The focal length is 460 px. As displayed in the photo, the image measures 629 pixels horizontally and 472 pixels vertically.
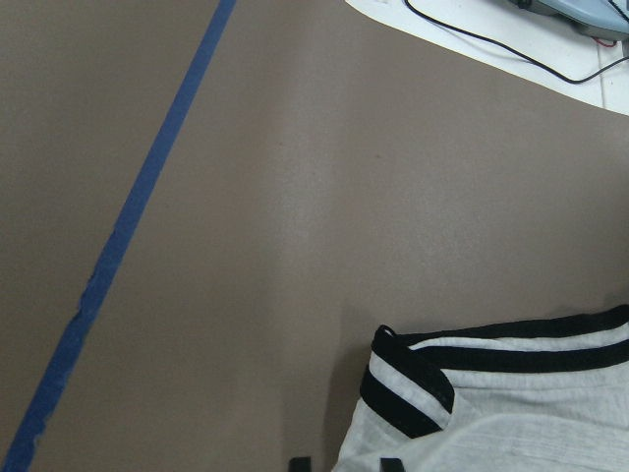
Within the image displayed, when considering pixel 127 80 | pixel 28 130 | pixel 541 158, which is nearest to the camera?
pixel 28 130

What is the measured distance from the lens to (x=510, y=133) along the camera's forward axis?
0.327 m

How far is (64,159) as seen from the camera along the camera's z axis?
0.237m

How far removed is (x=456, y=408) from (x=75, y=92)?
26.7 centimetres

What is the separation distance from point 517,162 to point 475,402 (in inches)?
6.65

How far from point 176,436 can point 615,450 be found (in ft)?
0.758

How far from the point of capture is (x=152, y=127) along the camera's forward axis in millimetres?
257

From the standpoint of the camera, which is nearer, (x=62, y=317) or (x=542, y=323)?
(x=62, y=317)

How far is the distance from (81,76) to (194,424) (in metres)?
0.200

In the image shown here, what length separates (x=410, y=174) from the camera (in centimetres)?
28.9

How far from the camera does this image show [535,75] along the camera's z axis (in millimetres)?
531

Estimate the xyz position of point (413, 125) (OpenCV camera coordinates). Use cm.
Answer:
(6.6, -7.6, 30.7)

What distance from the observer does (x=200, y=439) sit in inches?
7.95

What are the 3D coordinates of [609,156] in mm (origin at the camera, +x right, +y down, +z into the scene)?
(222, -62, 343)

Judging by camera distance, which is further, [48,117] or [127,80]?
[127,80]

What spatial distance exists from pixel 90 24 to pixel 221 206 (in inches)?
5.63

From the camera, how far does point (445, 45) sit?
0.511 metres

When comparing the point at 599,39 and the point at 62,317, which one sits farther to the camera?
the point at 599,39

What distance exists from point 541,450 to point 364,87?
239 mm

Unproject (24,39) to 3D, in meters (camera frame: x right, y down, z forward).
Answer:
(-0.166, -0.114, 0.259)

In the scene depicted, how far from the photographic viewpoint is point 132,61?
0.890 feet

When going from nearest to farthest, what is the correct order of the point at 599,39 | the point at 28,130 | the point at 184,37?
the point at 28,130 → the point at 184,37 → the point at 599,39

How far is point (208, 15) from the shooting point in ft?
0.983
